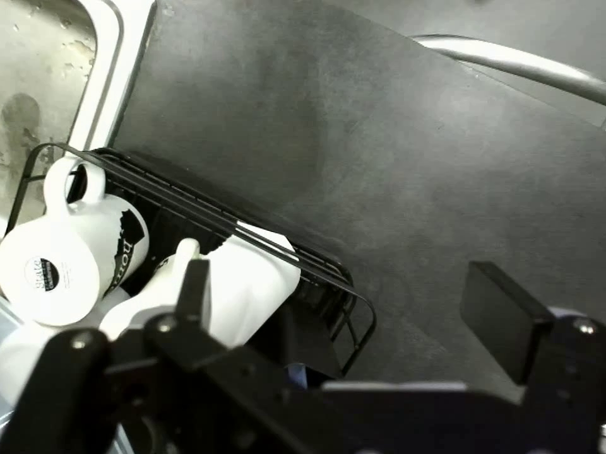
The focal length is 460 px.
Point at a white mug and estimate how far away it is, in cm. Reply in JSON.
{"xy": [68, 254], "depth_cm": 34.5}
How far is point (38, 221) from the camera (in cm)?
34.9
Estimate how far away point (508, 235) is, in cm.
44.5
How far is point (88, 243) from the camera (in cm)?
34.6
